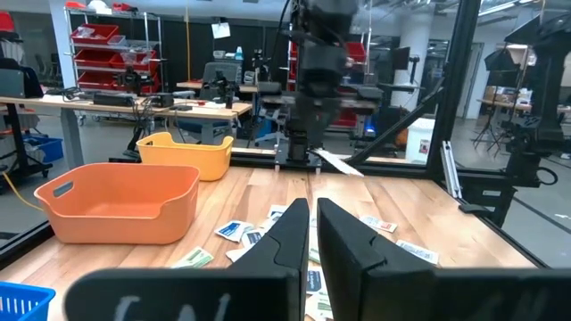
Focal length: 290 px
The separation between the fingertips and the blue bin seen at [24, 299] measures 30.1 cm.
